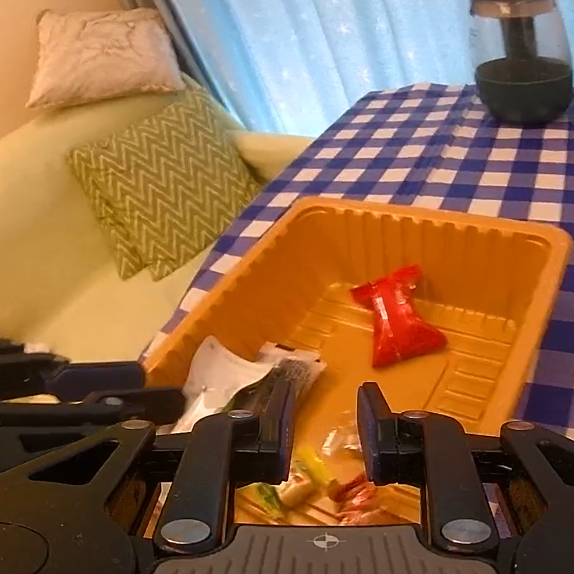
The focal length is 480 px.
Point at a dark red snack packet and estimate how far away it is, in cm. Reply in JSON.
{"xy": [402, 334], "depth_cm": 30.2}
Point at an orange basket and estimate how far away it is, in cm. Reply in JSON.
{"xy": [491, 273], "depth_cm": 30.4}
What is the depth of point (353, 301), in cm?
36.9
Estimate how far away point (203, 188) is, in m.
1.148
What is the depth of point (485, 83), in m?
0.510
